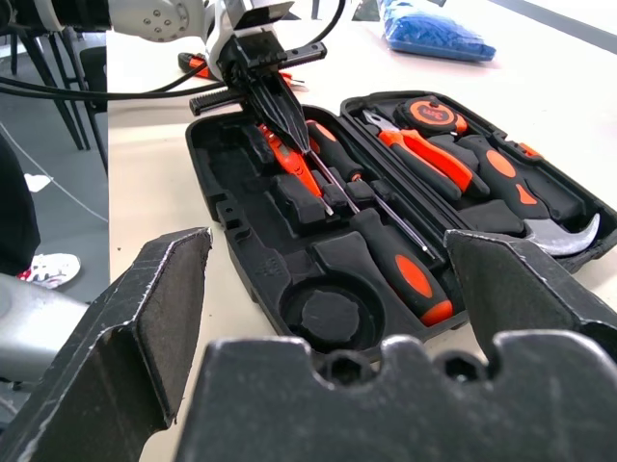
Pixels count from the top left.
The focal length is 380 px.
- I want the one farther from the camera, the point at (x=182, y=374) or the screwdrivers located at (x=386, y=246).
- the screwdrivers located at (x=386, y=246)
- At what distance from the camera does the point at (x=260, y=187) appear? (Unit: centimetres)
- 30.5 cm
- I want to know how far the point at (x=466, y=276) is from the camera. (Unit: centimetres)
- 9.1 cm
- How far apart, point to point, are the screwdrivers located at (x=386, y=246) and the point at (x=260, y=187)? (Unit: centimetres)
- 11.4 cm
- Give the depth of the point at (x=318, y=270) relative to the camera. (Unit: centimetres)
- 23.7 cm
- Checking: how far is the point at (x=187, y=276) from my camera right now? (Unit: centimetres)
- 8.2 cm
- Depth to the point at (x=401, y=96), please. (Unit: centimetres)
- 41.4 cm
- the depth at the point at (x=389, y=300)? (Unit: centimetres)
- 22.0 cm
